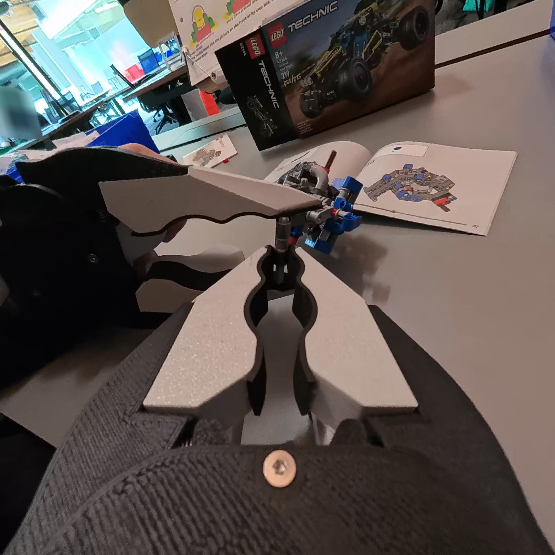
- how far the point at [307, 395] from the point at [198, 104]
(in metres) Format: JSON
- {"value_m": 3.143}
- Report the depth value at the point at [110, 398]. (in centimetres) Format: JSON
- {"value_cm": 6.5}
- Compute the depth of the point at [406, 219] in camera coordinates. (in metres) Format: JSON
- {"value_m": 0.223}
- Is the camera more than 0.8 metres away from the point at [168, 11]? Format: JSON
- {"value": true}
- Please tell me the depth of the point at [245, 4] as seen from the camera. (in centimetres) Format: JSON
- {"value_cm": 43.5}
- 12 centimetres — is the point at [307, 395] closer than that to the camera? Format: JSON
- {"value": true}
